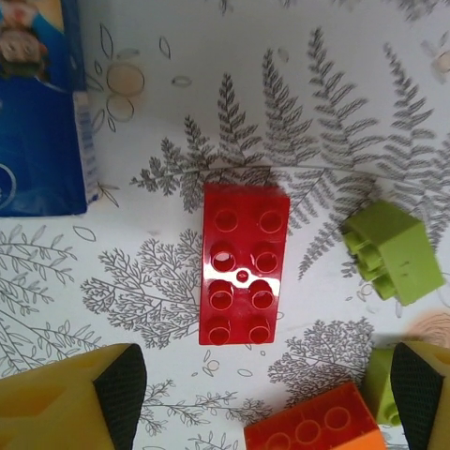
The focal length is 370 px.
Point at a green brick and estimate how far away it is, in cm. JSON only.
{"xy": [388, 243], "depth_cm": 13.4}
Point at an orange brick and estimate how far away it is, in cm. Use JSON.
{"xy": [337, 421], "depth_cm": 17.8}
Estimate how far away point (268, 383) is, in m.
0.18
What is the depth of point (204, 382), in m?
0.18
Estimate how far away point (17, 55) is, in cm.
9.8
